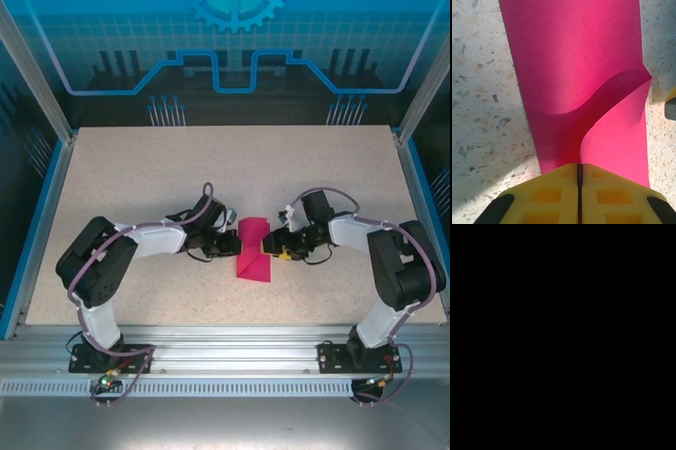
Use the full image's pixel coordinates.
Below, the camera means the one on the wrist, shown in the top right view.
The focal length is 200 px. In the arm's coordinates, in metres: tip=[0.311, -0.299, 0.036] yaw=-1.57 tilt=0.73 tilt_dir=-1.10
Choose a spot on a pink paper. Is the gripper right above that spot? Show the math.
Pink paper: at (567, 55)
Where the gripper would land: (554, 157)
Offset right in the image ≈ 0.009 m
Offset up in the image ≈ 0.055 m
Image right, in the arm's axes = (cos(yaw), sin(yaw)) = (cos(-1.57), sin(-1.57)) = (0.001, -1.000)
Image up, in the arm's axes = (-sin(yaw), cos(yaw)) = (1.000, 0.001)
Move = offset right * image right + offset up * image up = 0.009 * (0.001, -1.000) + 0.055 * (1.000, 0.001) = (0.055, -0.009) m
Goal = tip + move = (0.311, -0.299) + (0.055, -0.009) = (0.366, -0.308) m
Distance to move = sqrt(0.055^2 + (-0.009)^2) = 0.056 m
Lined up (within 0.02 m)? 0.056 >= 0.02, so no
